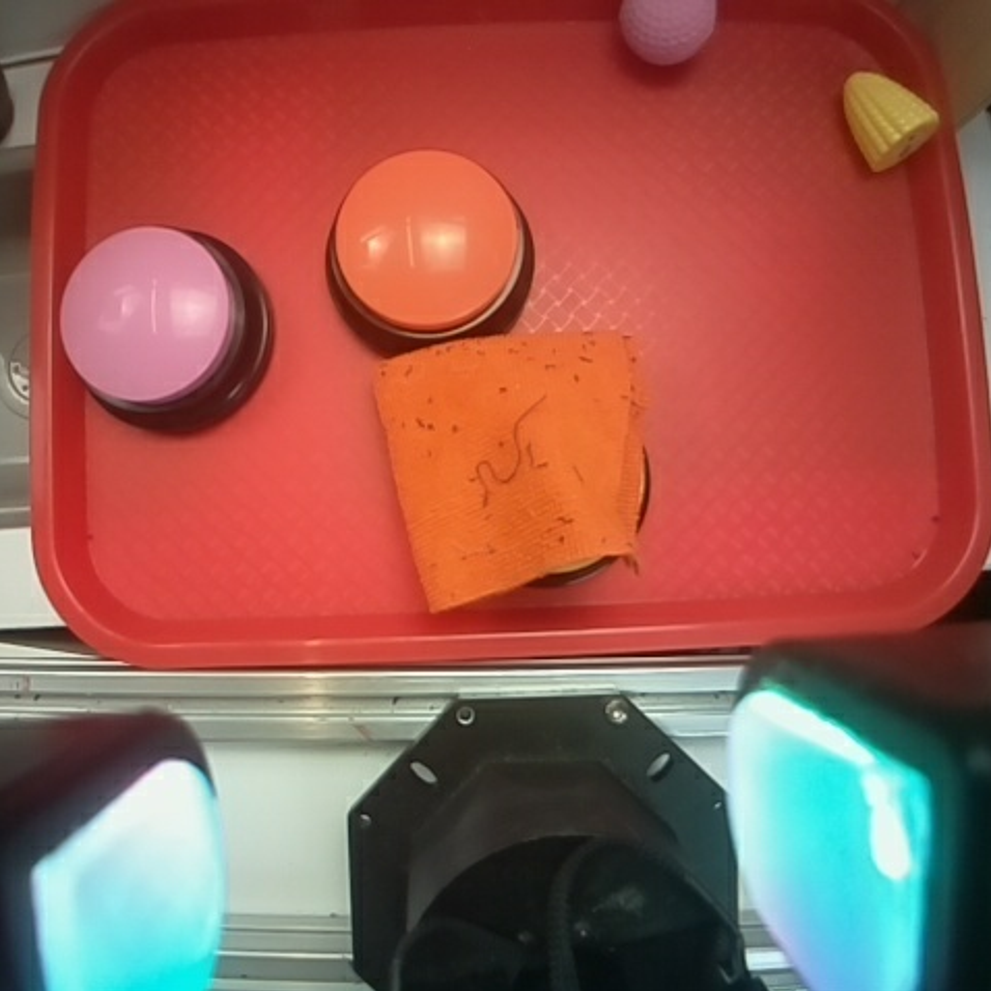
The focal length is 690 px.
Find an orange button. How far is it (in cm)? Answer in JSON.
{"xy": [432, 243], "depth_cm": 26.2}
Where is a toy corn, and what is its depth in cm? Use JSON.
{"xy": [888, 121], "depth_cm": 28.5}
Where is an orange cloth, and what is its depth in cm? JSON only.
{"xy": [517, 463], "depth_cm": 23.3}
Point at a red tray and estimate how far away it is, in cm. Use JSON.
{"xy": [826, 417], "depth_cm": 29.6}
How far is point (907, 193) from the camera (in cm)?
30.2
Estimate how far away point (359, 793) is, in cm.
29.0
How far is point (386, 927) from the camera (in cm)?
25.9
